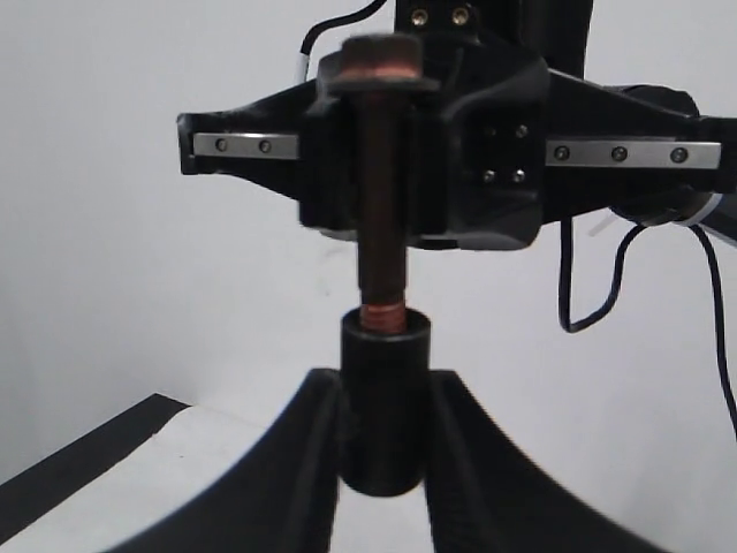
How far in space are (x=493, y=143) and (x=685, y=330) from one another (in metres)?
0.562

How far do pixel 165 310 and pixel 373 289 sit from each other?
75.4 cm

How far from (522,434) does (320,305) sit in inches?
11.43

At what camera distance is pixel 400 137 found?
98mm

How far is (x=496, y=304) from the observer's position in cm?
64.9

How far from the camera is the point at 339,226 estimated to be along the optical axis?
10.2 centimetres

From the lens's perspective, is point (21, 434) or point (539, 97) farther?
point (21, 434)

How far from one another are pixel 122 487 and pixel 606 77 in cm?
67.5

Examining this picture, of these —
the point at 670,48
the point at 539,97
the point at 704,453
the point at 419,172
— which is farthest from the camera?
the point at 704,453

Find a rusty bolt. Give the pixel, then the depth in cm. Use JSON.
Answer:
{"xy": [381, 249], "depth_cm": 10.1}

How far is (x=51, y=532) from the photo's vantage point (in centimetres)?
56.5

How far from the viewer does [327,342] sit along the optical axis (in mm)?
739

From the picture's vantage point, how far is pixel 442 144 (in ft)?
0.321

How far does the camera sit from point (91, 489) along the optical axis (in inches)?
25.13

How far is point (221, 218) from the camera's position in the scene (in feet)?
2.399

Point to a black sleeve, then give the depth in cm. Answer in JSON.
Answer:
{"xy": [386, 454], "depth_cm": 10.5}

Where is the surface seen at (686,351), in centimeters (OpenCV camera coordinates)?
(33.5, 10.6, 60.6)

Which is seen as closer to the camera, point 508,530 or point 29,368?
point 508,530

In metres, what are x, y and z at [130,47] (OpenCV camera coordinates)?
(-0.289, -0.247, 0.696)
